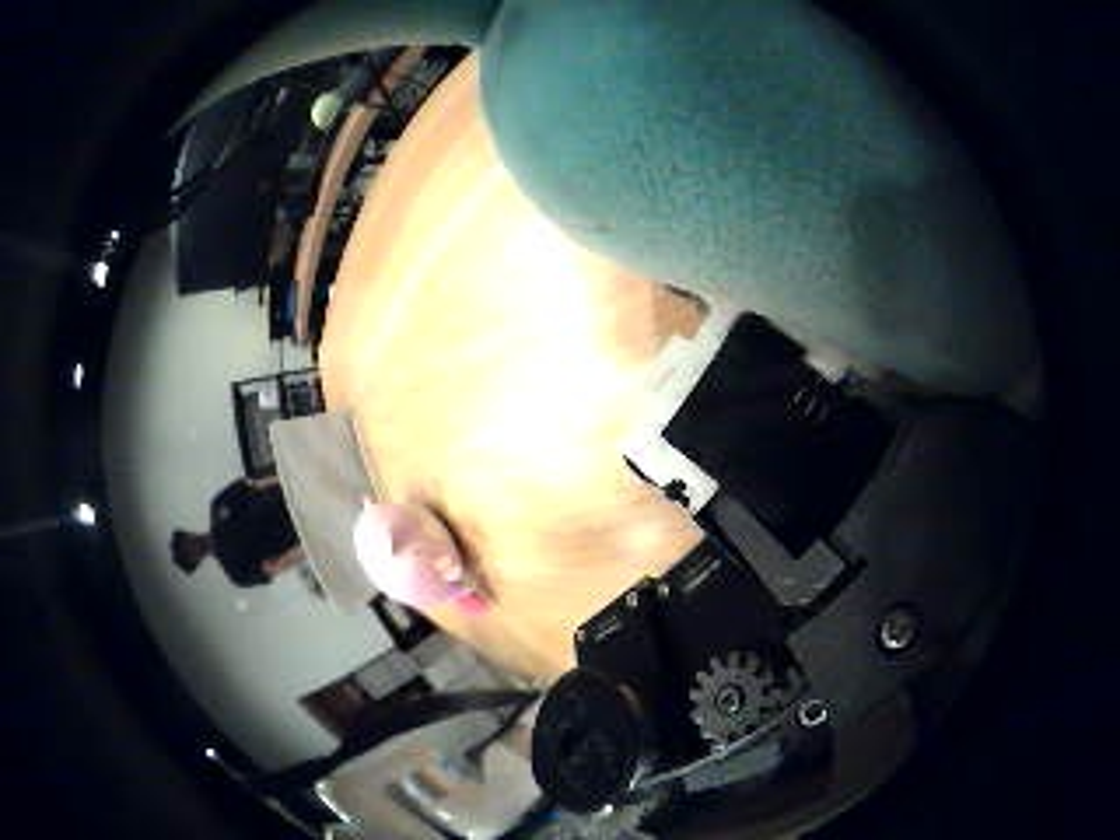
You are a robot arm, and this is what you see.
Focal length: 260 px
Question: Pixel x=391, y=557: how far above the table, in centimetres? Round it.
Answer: 7 cm.

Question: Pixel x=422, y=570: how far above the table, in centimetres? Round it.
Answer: 6 cm.

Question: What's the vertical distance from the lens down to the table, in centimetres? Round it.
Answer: 12 cm.

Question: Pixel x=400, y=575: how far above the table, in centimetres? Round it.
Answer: 7 cm.

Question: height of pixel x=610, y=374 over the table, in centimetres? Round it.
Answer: 0 cm.

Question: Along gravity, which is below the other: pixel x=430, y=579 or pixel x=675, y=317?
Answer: Pixel x=675, y=317.

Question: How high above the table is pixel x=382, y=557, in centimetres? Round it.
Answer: 8 cm.

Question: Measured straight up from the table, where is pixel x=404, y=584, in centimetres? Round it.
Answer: 7 cm.

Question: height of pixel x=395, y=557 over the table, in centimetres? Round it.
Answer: 7 cm.

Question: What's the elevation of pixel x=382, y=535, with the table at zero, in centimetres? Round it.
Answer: 7 cm.

